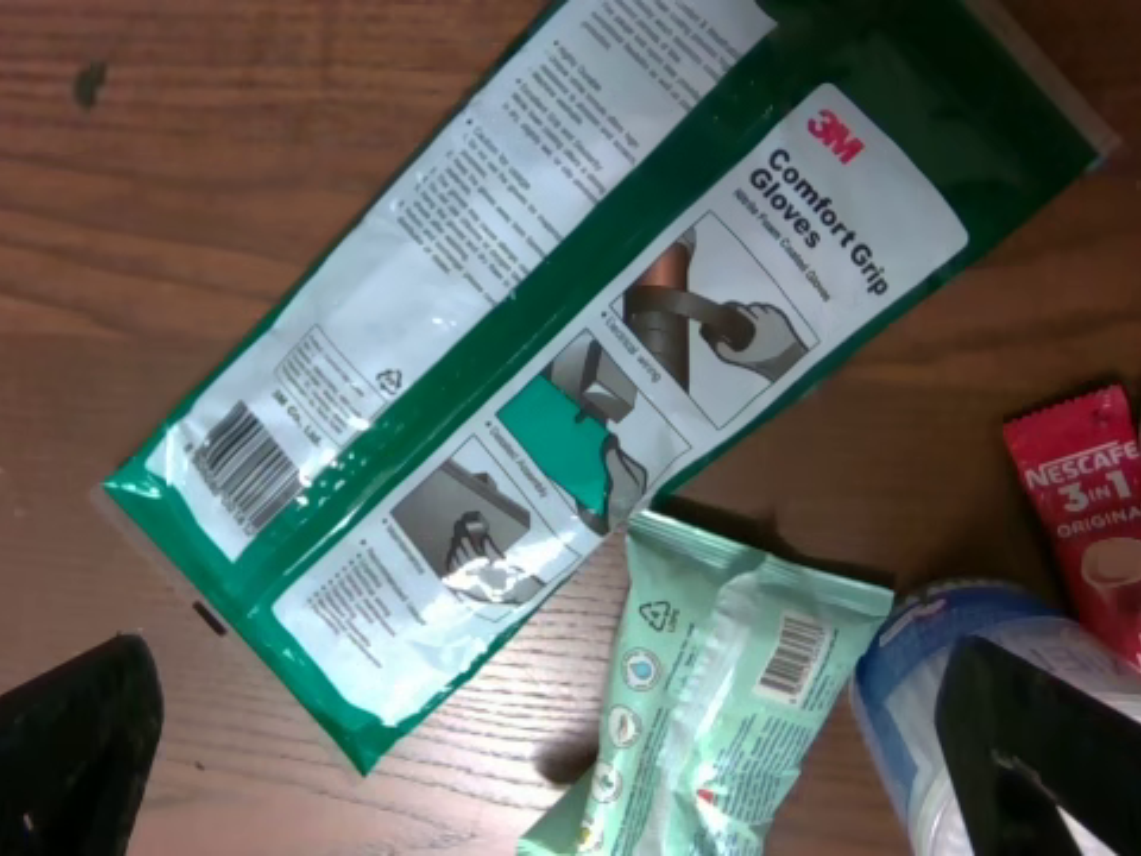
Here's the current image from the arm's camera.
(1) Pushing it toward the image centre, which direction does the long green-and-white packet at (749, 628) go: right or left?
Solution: Left.
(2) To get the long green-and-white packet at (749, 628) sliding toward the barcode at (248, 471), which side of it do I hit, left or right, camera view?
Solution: Right.
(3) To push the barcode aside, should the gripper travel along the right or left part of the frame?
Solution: Left.
